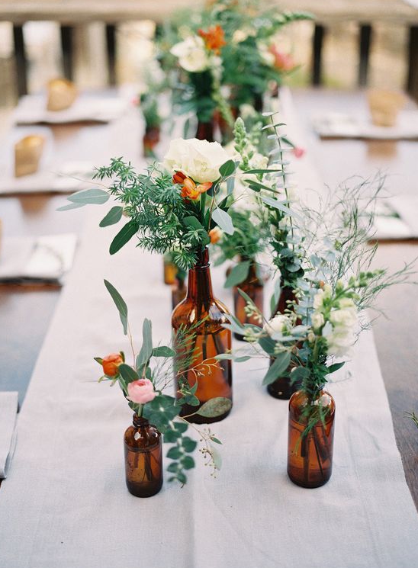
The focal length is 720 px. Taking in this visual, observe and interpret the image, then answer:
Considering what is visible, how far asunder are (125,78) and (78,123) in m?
3.19

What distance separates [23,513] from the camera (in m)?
0.92

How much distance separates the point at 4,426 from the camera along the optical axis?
1.06 metres

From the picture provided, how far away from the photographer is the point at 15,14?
2969 millimetres

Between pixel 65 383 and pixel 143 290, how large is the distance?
1.16ft

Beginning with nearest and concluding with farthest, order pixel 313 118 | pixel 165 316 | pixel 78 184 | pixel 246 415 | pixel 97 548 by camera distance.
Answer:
pixel 97 548
pixel 246 415
pixel 165 316
pixel 78 184
pixel 313 118

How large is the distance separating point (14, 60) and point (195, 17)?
4.04 feet

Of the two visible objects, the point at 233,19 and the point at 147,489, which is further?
the point at 233,19

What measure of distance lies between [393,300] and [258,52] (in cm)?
97

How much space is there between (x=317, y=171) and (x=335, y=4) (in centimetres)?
129

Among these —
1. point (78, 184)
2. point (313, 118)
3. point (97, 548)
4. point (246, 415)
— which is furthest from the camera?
point (313, 118)

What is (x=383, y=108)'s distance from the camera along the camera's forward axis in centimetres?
234

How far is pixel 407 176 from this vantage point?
201 centimetres

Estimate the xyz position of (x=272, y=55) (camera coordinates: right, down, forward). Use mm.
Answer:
(186, -669, 2097)

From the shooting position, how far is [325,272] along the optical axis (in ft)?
2.94

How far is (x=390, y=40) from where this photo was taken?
6.12 metres

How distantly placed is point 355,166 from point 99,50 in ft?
16.3

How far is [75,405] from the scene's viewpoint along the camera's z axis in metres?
1.13

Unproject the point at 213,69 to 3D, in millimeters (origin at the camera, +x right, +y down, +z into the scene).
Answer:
(13, -545, 1823)

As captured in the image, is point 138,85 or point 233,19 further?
point 138,85

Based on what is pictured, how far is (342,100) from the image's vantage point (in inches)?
107

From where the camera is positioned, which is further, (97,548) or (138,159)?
(138,159)

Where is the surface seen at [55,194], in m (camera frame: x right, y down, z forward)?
(-0.42, -0.24, 1.95)
